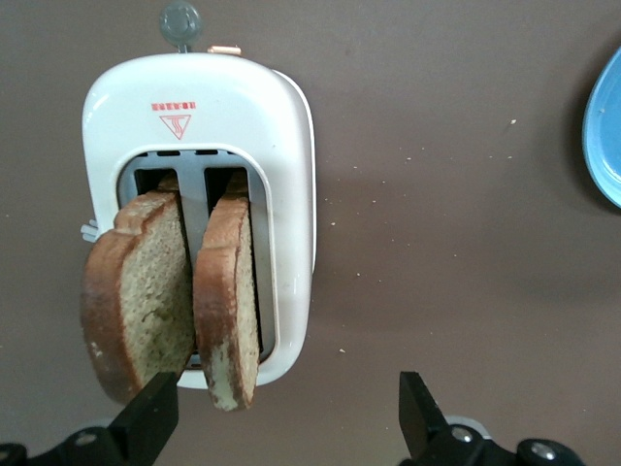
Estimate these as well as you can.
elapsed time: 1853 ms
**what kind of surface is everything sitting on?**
A plain brownish-grey surface with some crumbs on it.

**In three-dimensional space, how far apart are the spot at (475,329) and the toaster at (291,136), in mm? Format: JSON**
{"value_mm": 339}

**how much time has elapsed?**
1853 ms

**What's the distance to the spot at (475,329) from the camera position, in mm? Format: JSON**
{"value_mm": 430}

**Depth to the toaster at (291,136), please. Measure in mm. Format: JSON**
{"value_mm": 208}

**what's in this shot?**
Two slices of bread sit in the slots of a white toaster, with black gripper fingers at the bottom and part of a blue object at the right edge.

